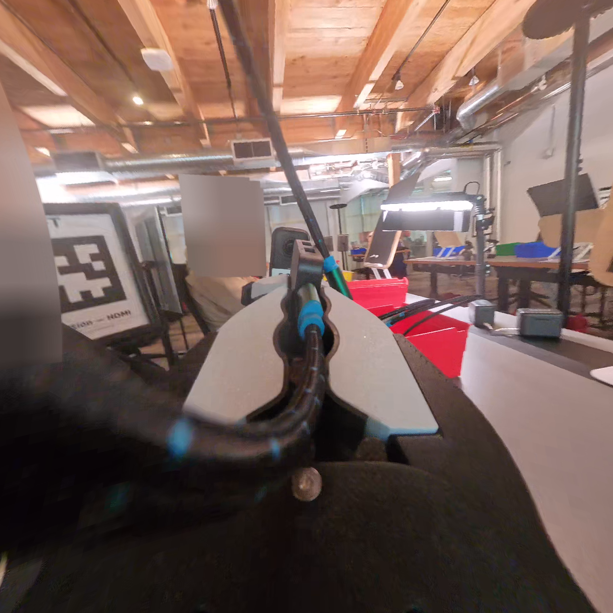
Seen from the camera, the point at (400, 12) lies at a depth of 254.3 centimeters.
Seen from the camera, the point at (327, 111) lies at a depth of 473.4 centimeters.
Seen from the camera, the point at (294, 38) lies at a depth of 304.0 centimeters.
Seen from the camera, the point at (569, 469) lies at a depth of 27.4 centimeters.
Seen from the camera, the point at (404, 437) lies at a depth of 6.2 centimeters.
Seen from the camera, the point at (17, 475) lies at a depth of 7.3 centimeters.
The depth of the point at (469, 597) is 3.8 centimeters.
The straight-line distance between the point at (294, 38) and the point at (17, 475) is 437.9 centimeters.
